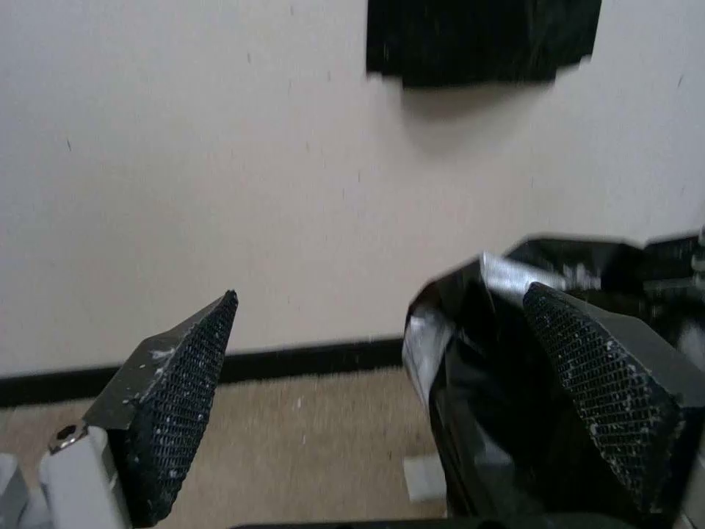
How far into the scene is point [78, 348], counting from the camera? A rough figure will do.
0.62 meters

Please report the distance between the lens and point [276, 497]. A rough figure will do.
0.52 meters

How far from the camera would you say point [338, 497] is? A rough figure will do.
0.52 meters

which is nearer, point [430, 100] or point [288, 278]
Point [430, 100]

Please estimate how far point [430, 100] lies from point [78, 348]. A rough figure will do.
0.66 meters

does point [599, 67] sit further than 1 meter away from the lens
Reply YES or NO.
NO

